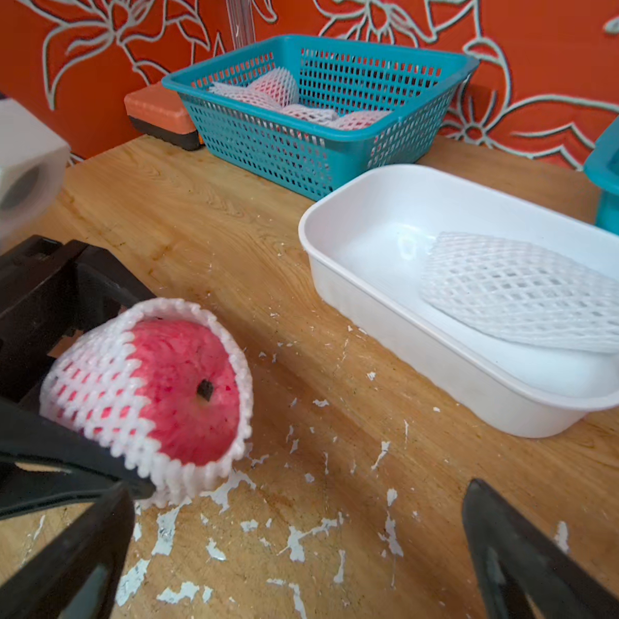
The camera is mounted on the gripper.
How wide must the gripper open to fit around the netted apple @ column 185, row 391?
approximately 79 millimeters
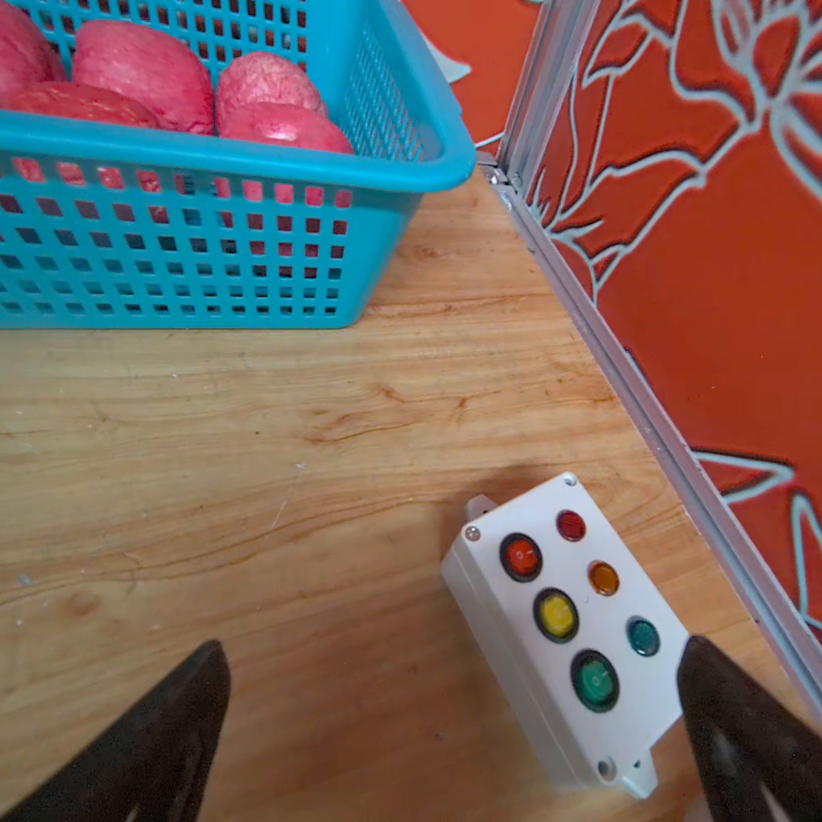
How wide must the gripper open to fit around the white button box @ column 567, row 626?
approximately 66 millimeters
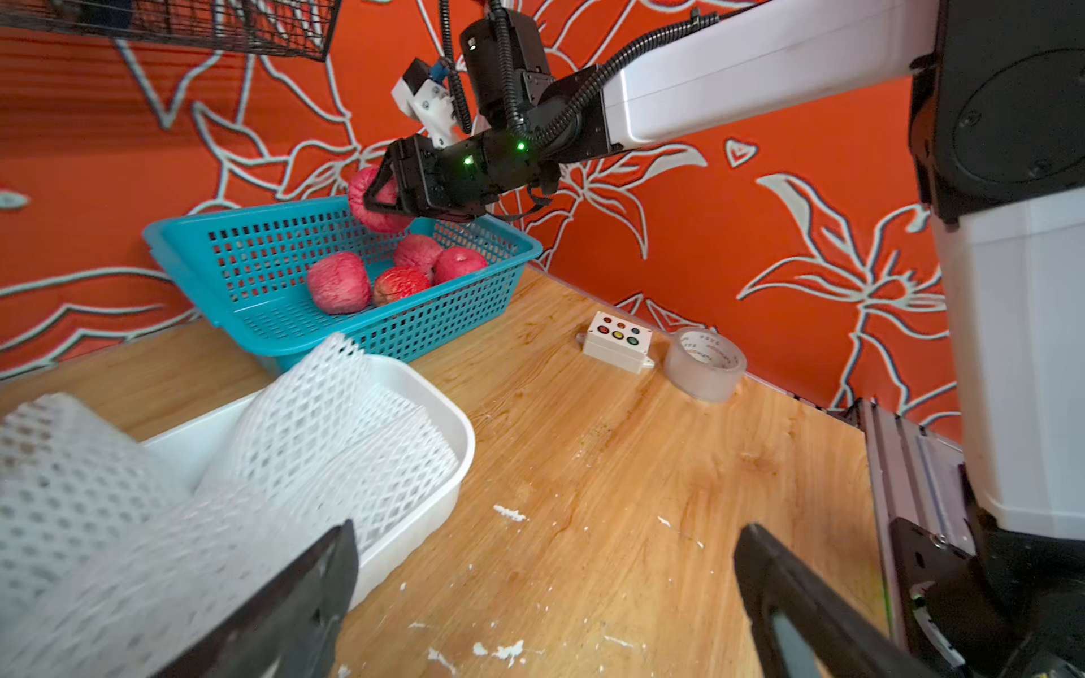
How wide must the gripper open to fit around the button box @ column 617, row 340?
approximately 83 millimeters
